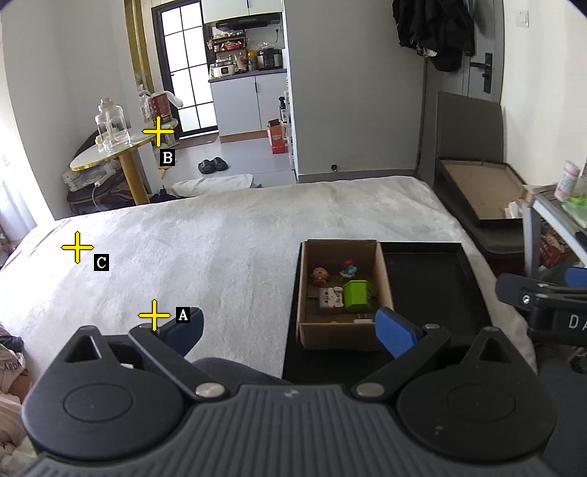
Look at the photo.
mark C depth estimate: 78.8 centimetres
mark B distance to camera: 96.4 centimetres
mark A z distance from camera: 54.2 centimetres
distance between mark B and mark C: 56.5 centimetres
